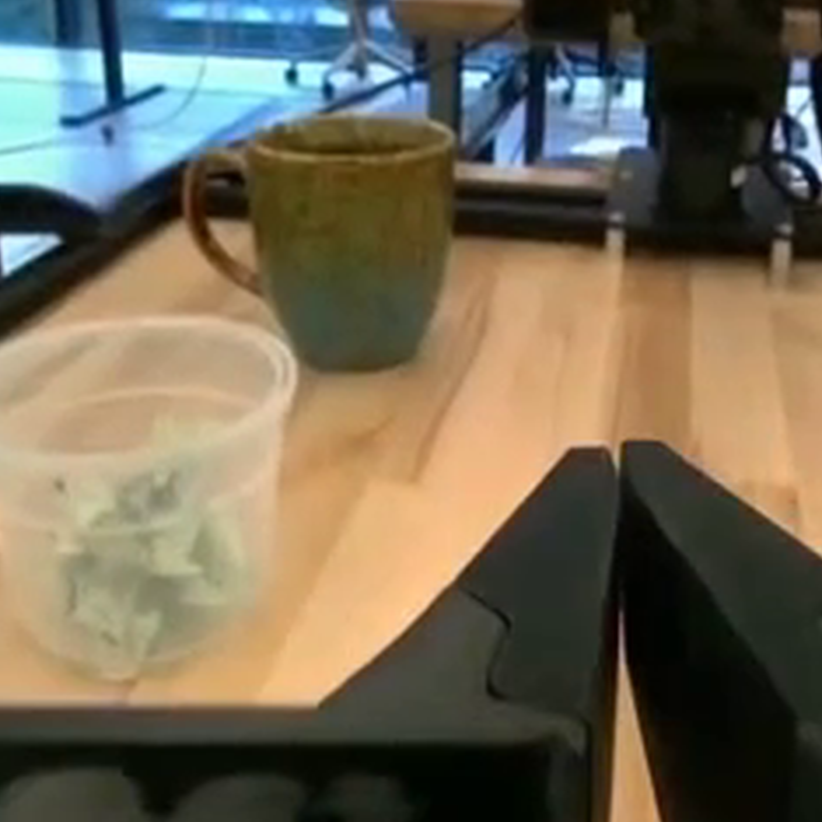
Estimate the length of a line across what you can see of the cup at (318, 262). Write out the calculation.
True size: about 13.1 cm
Endpoints: (318, 117), (318, 369)
Size in the image = 369 - 117 = 252 px
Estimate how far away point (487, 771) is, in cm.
3.4
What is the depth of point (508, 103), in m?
3.311
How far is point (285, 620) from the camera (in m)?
0.391
